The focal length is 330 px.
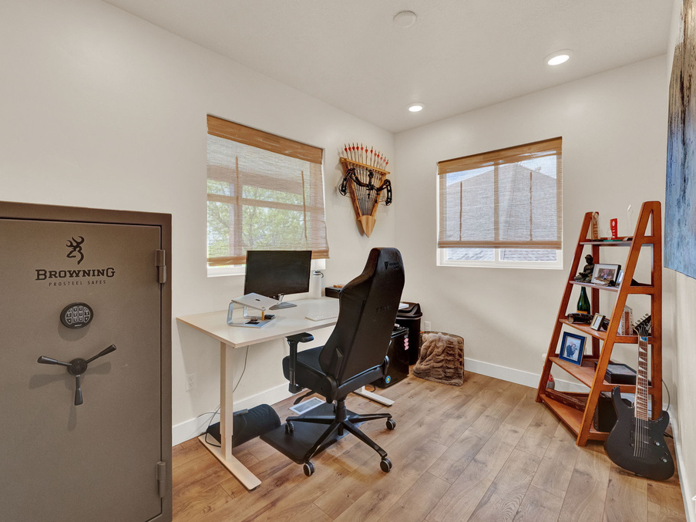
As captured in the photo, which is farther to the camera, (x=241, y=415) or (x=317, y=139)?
(x=317, y=139)

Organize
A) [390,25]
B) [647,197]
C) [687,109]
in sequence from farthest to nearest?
[647,197] > [390,25] > [687,109]

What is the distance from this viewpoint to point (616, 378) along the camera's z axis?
7.26 ft

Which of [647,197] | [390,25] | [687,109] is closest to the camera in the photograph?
[687,109]

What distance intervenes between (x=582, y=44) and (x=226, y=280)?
9.82ft

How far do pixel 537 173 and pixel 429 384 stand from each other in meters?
2.15

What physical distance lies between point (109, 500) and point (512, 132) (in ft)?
12.3

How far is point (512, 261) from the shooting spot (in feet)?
10.6

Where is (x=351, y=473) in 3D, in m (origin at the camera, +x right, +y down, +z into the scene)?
(0.01, 1.20, 1.85)

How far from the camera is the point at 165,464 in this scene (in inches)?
51.4

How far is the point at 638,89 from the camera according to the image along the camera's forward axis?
8.39ft

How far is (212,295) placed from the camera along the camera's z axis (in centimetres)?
230

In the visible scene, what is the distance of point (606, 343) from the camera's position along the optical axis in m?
2.15

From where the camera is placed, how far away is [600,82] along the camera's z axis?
271 cm

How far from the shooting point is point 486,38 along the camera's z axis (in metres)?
2.25

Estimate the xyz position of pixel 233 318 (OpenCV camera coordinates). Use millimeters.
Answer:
(-756, 378, 2107)

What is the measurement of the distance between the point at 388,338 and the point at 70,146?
6.87ft

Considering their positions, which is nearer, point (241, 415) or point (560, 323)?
point (241, 415)

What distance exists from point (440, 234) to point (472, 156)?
0.83 metres

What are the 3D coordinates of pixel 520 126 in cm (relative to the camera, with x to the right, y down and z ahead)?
(157, -124, 309)

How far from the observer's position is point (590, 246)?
9.16 ft

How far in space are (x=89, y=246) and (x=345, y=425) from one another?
5.64ft
